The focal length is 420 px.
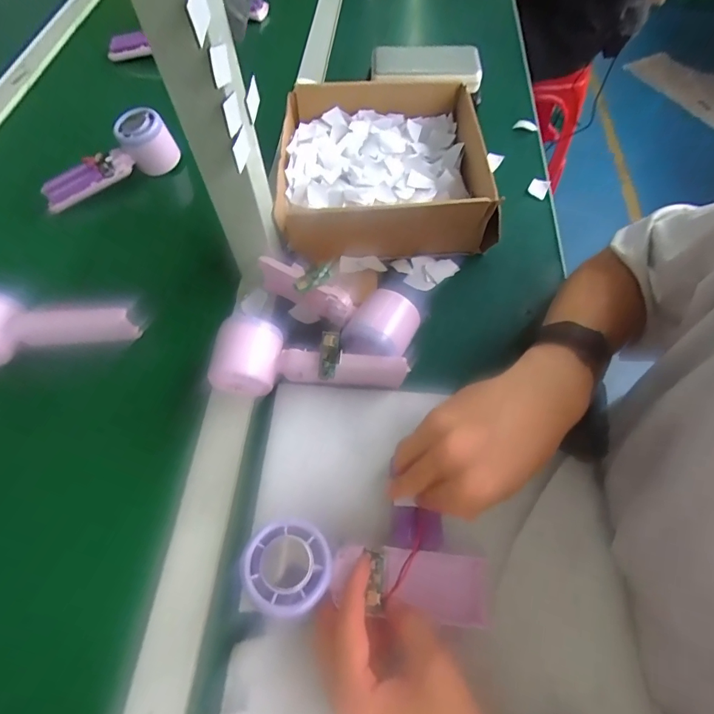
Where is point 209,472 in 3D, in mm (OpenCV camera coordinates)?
(-124, 97, 356)

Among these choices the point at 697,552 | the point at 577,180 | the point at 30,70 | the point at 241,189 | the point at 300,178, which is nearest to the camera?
the point at 697,552

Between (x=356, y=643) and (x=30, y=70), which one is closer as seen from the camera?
(x=356, y=643)

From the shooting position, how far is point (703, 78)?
1.756 metres

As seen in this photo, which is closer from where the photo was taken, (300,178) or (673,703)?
(673,703)

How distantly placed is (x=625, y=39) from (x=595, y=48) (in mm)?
79

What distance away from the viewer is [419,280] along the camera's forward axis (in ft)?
1.444

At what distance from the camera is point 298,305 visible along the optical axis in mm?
429

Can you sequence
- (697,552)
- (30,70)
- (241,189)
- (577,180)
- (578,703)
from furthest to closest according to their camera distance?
(577,180) > (30,70) > (241,189) > (578,703) > (697,552)

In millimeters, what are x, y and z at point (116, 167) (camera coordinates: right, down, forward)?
(-284, -224, 502)

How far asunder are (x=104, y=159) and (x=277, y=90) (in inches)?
17.05

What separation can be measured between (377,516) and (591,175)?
1656mm

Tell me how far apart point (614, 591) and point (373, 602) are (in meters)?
0.167

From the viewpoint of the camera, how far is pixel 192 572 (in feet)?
1.037

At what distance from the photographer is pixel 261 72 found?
0.777 metres

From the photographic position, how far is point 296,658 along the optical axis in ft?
0.925

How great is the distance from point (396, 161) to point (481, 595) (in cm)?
43.0

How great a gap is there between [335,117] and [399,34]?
0.647 metres

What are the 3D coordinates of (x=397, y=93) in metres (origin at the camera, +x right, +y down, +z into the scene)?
(0.048, -0.309, 0.497)

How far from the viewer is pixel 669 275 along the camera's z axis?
311 millimetres

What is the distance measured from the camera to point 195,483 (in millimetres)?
348

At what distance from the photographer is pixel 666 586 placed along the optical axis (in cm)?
25.0

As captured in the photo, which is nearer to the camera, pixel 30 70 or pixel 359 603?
pixel 359 603
